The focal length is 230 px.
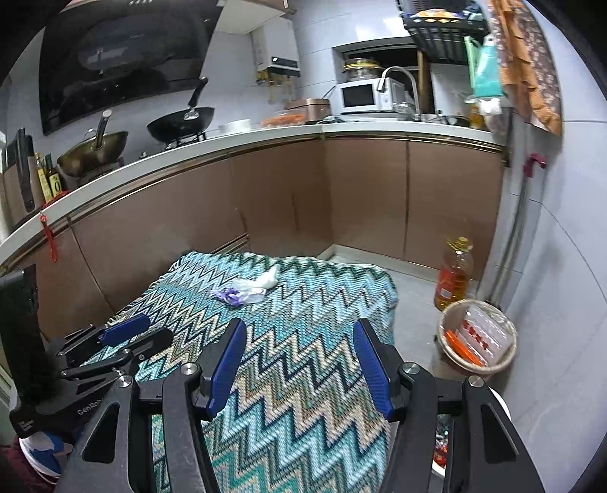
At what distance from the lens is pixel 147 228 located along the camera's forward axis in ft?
1.87

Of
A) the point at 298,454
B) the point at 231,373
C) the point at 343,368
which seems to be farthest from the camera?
the point at 343,368

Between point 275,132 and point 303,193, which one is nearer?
point 275,132

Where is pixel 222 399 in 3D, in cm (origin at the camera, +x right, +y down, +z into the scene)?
(-2.9, 5.0, 7.3)

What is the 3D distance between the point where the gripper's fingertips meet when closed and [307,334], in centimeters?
26.0

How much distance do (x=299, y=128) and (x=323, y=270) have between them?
75.5cm

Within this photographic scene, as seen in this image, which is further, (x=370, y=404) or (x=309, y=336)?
(x=309, y=336)

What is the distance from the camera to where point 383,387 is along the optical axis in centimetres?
7.2

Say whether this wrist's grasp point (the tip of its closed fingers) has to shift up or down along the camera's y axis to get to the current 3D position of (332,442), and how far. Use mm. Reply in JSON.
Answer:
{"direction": "down", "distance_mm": 175}

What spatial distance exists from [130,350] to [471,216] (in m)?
1.16

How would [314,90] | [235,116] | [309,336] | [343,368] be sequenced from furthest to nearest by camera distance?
[314,90] → [235,116] → [309,336] → [343,368]

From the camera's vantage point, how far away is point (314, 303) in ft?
1.44

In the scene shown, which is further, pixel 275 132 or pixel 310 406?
pixel 275 132

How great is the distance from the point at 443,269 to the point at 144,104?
1.66 meters

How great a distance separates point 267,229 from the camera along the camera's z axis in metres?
0.97

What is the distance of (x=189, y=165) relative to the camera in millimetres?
621

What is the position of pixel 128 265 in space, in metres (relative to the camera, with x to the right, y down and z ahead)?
(-0.499, 0.004, 0.545)

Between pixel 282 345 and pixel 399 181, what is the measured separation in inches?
37.09

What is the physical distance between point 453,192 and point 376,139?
0.43 metres

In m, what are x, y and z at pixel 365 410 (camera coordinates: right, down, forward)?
(0.084, 0.186, 0.247)

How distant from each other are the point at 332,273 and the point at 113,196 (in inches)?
24.04

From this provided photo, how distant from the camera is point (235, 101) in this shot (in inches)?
46.70

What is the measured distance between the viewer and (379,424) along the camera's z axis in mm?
226

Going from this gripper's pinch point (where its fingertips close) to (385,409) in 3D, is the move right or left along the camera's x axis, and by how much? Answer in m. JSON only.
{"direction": "right", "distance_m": 0.029}

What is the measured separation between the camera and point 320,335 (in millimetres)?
370

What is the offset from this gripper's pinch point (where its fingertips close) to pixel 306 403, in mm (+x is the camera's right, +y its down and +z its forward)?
(7, 147, 140)

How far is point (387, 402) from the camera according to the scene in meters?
0.07
